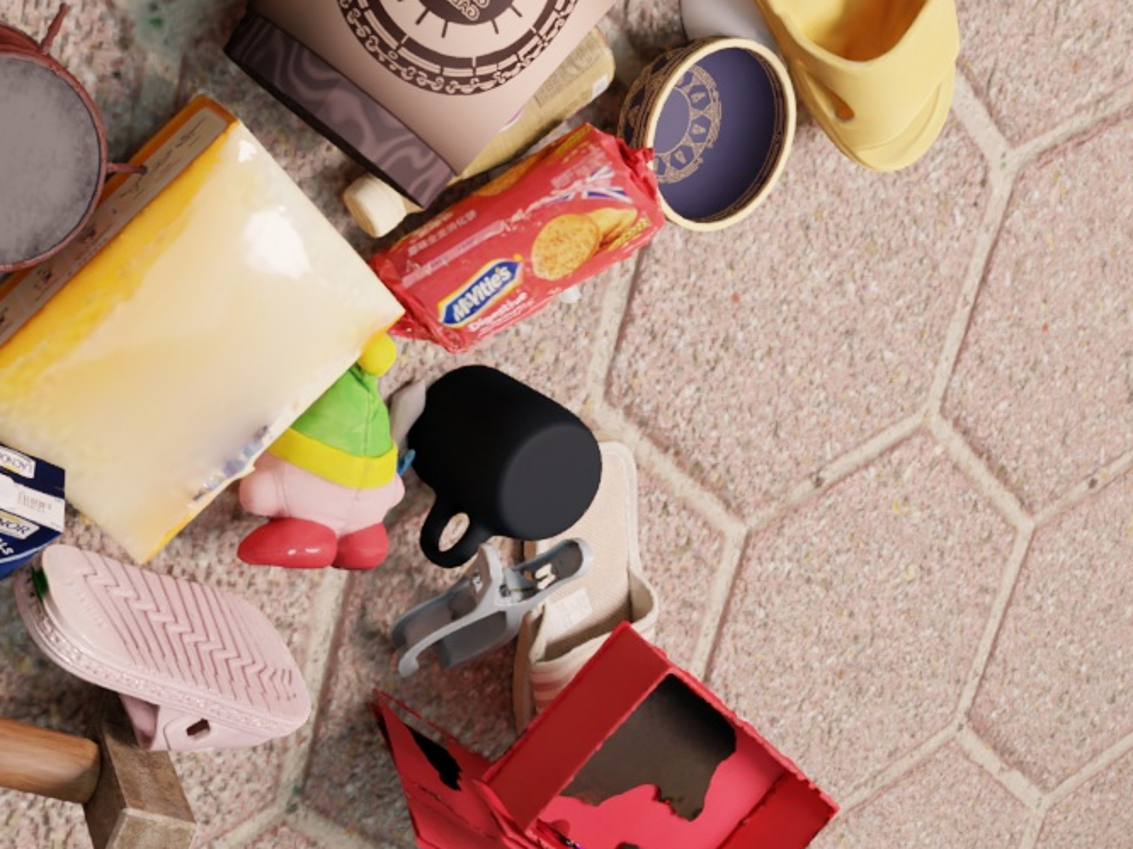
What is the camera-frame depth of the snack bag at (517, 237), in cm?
87.0
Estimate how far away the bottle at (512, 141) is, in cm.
86.3
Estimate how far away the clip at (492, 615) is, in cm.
95.8
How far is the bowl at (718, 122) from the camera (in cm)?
93.6
